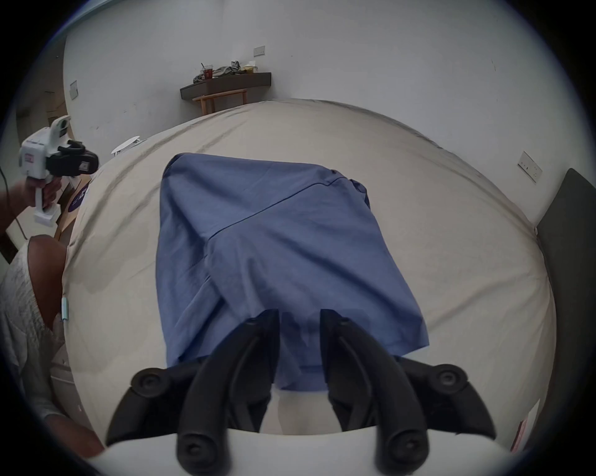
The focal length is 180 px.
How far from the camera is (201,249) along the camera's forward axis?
0.192 m

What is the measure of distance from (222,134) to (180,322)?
575 millimetres

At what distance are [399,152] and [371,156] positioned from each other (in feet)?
0.520

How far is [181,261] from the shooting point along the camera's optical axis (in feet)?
0.603

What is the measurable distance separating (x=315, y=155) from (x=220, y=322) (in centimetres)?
38.2

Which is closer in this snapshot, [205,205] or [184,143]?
[205,205]

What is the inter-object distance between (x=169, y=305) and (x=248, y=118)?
766mm

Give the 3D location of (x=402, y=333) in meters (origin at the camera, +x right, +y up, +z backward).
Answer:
(0.107, -0.097, -0.142)

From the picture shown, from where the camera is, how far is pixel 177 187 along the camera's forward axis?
0.235 meters

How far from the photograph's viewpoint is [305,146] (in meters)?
0.418

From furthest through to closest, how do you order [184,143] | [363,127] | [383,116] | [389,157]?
[383,116] → [363,127] → [184,143] → [389,157]

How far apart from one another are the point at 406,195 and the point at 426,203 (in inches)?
1.86

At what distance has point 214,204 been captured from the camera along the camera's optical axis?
0.216 m

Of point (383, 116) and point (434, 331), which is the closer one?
point (434, 331)

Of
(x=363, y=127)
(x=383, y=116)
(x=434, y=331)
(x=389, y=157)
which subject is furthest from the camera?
(x=383, y=116)

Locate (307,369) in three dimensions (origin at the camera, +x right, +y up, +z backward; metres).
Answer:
(0.009, -0.114, -0.127)

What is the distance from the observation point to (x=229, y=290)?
0.502 ft

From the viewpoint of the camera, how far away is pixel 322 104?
96.7 cm

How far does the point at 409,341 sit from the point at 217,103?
6.149ft

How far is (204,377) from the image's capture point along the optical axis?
4.3 cm

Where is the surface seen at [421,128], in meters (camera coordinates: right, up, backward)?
(0.702, 0.622, -0.705)

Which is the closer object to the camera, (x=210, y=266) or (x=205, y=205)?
(x=210, y=266)

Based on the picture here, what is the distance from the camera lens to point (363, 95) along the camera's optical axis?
2.698 ft
